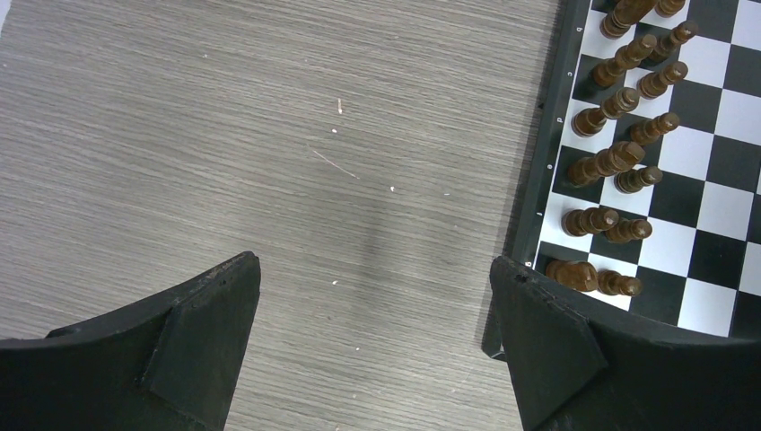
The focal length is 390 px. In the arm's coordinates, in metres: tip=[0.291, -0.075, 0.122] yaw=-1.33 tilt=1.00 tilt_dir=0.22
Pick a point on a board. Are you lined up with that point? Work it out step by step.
Board: pixel (709, 118)
Spot straight below the gripper: (371, 266)
Error right in the picture ≈ 0.218 m
Error up in the picture ≈ 0.094 m
Picture right, in the arm's axes = (cos(yaw), sin(yaw)) = (cos(-1.33), sin(-1.33)) = (0.238, -0.971)
Picture up, in the arm's axes = (-sin(yaw), cos(yaw)) = (0.971, 0.238)
Move = error right × picture right + error up × picture up = 0.218 × (0.238, -0.971) + 0.094 × (0.971, 0.238) = (0.143, -0.189) m
Target = tip + move = (0.291, -0.075) + (0.143, -0.189) = (0.434, -0.264) m
Distance to move = √(0.143² + (-0.189)²) = 0.237 m
Lined up (within 0.02 m)? 0.237 ≥ 0.02, so no
